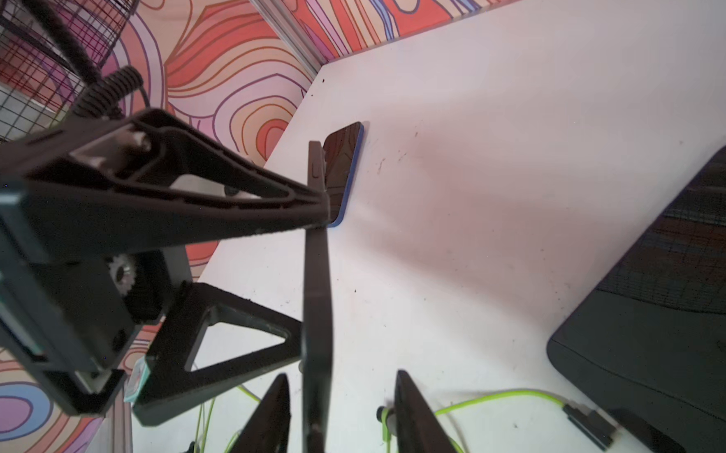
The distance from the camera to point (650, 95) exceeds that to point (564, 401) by 4.3cm.
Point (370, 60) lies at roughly 46.7cm from the camera.
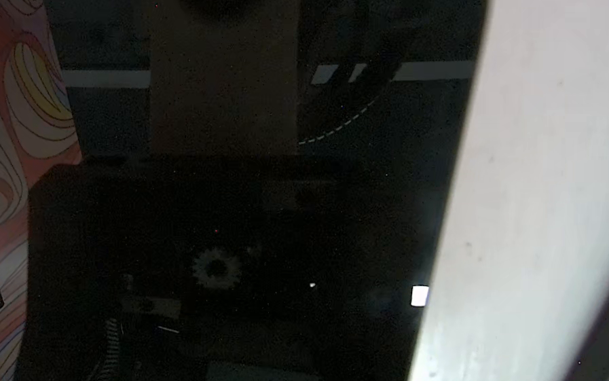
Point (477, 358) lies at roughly 12.0cm from the camera.
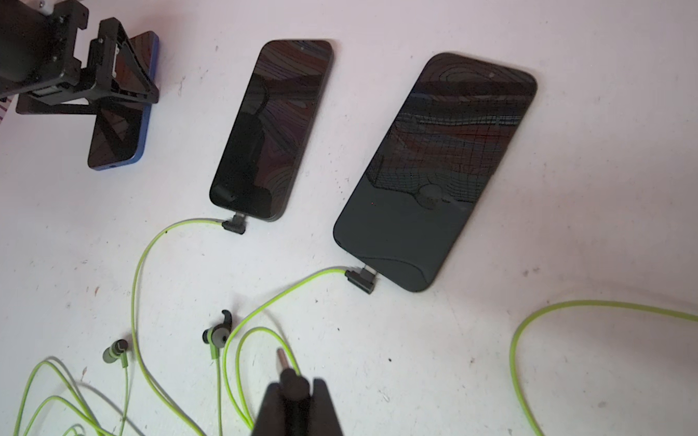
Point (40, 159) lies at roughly 36.5cm from the camera.
